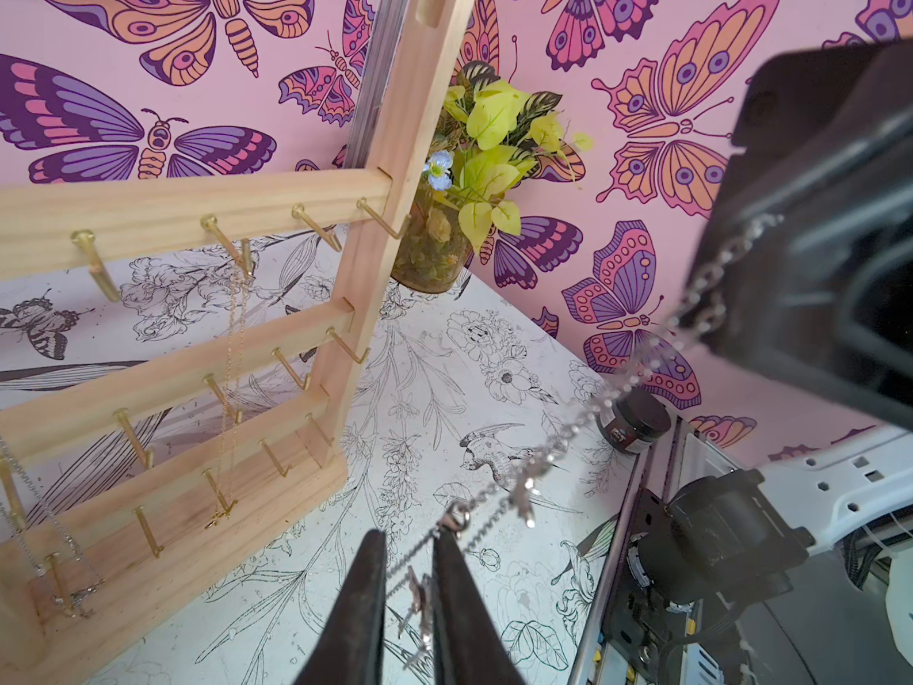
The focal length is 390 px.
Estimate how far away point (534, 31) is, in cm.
57.1
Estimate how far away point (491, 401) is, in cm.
51.8
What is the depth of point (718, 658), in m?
0.38
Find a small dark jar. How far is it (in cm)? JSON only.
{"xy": [633, 422], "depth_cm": 50.5}
